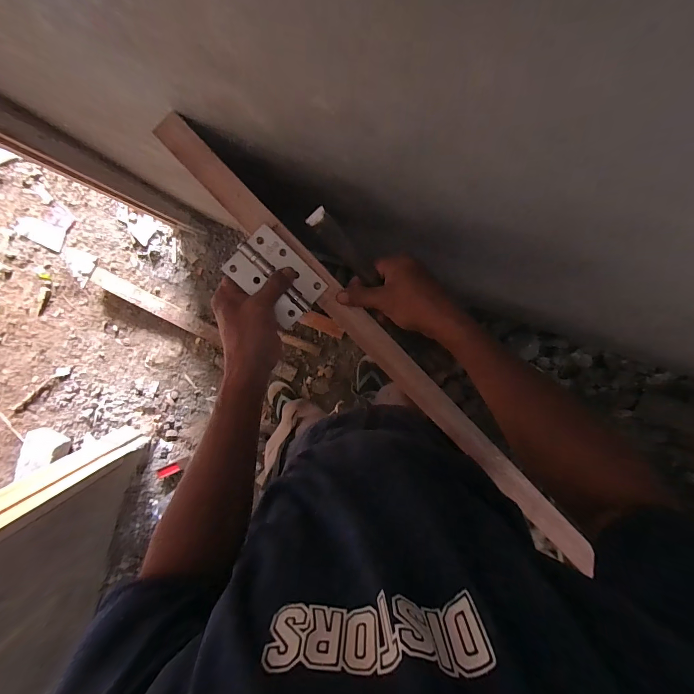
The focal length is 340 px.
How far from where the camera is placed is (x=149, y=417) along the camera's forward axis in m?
1.340

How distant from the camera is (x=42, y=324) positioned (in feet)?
4.399

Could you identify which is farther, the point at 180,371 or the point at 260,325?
the point at 180,371

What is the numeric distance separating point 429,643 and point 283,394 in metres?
1.176

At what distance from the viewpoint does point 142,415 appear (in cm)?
133.1

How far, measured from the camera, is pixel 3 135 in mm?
552

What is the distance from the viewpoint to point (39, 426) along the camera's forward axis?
1.344m

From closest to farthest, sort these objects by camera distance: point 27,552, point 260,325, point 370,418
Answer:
1. point 260,325
2. point 370,418
3. point 27,552

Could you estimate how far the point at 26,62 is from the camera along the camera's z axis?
37.6 cm

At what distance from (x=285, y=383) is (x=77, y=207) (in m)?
1.007

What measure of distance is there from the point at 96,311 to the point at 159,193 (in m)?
0.671

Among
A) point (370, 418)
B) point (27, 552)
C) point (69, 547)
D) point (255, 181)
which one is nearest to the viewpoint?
point (370, 418)

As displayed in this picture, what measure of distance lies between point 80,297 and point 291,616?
151.9 cm

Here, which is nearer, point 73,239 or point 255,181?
point 255,181

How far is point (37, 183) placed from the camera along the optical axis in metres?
1.281

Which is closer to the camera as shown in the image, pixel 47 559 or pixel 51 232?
pixel 47 559

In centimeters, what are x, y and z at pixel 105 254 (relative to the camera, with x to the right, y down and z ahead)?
(-90.8, -34.8, 128.7)

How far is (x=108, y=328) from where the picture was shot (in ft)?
4.321

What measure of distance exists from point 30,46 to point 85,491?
3.636 ft

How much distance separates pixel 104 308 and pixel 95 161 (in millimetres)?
762

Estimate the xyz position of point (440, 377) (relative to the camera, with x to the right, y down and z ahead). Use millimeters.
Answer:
(119, 38, 436)

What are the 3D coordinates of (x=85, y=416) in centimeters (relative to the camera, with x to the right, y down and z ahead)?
(-102.3, 27.3, 133.9)

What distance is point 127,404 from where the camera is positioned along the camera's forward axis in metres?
1.324
